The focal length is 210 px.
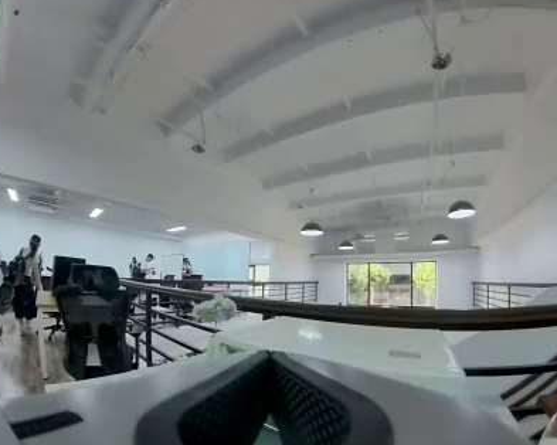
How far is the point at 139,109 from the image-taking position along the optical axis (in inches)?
115.58

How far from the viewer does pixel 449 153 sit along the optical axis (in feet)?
11.375

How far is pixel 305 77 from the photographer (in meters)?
2.699

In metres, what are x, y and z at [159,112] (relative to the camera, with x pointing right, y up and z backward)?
(-1.915, 1.840, -3.079)

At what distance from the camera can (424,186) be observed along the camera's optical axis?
467.1 cm

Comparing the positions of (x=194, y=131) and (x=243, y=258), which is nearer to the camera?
(x=194, y=131)

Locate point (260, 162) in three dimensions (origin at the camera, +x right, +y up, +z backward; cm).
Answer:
(-41.9, 139.4, -487.4)

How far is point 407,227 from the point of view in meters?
5.787

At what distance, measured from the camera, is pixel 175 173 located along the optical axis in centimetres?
392.1

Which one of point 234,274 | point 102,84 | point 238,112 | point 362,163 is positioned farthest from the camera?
point 234,274

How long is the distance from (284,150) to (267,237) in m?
2.395

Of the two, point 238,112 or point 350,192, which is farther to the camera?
point 350,192

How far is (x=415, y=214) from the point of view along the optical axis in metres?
5.500

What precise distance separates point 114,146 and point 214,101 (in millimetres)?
1885

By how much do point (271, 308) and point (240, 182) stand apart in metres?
4.618

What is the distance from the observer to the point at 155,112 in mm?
3020

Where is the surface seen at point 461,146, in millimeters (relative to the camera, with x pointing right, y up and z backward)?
(3470, 1545, -3313)

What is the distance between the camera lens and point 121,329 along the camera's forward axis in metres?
1.049

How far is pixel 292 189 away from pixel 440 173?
144.22 inches

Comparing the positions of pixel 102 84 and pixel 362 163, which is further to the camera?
pixel 362 163

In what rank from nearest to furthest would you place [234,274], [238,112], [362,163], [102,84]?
[102,84] → [238,112] → [362,163] → [234,274]

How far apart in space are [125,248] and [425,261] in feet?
27.408

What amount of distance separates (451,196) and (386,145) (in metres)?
2.534
